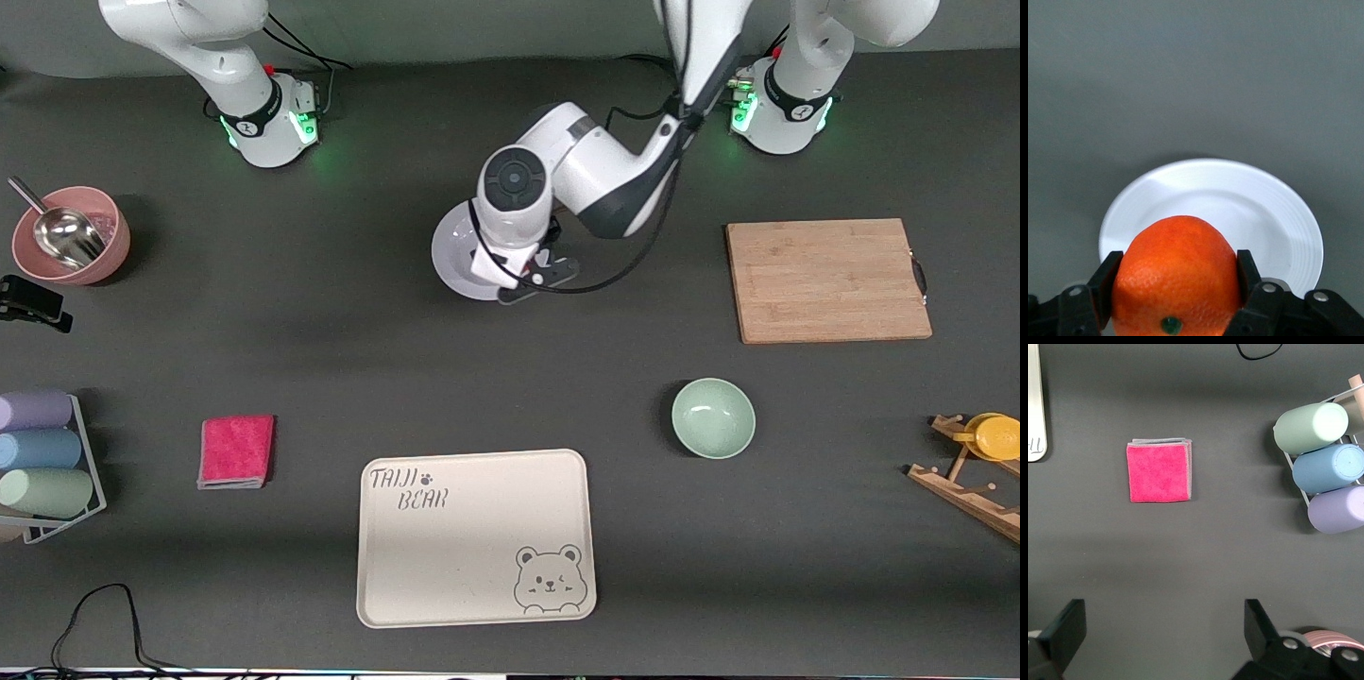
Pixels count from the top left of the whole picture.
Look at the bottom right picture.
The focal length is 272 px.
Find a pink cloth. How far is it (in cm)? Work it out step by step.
Pixel: (1158, 471)
Edges: (1128, 471), (1191, 469)
Span in pixels = sqrt((1191 - 1128)^2 + (471 - 469)^2) = 63 px
Actual span ≈ 12.2 cm
Distance from the camera = focal length * actual span / span in pixels = 272 * 12.2 / 63 = 52.7 cm
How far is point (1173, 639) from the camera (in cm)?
59.6
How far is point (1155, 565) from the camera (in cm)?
57.1
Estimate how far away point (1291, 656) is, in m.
0.098
